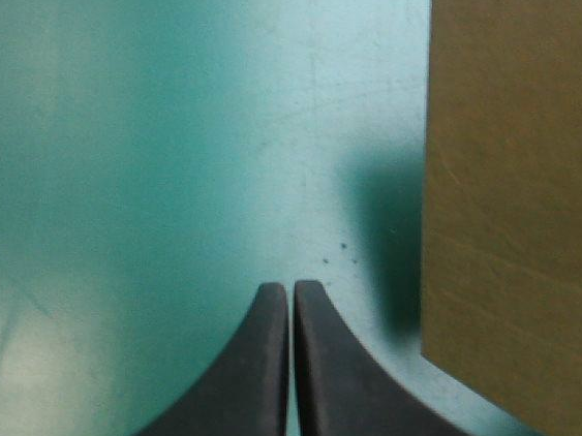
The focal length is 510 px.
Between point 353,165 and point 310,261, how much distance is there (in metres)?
0.064

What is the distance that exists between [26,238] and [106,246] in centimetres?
4.4

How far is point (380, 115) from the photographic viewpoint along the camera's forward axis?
31.5cm

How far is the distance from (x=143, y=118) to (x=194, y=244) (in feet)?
0.276

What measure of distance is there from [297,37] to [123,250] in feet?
0.557

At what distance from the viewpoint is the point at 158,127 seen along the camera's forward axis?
306 millimetres

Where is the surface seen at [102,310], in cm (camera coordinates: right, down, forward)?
(-10.3, 5.0, 28.3)

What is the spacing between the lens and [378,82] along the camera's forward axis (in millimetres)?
319

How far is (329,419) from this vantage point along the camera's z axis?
68mm

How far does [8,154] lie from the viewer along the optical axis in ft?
0.972

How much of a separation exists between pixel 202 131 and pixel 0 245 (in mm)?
128

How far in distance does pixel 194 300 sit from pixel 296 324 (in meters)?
0.192

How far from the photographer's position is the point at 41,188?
294 millimetres

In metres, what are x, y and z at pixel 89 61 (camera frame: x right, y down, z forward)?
(-0.125, -0.097, 0.311)

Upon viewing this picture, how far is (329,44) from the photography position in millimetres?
323

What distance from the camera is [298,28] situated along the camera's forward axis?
324mm

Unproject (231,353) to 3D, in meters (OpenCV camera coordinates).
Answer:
(-0.010, 0.022, 0.087)

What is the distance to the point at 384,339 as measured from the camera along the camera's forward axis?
0.290 metres
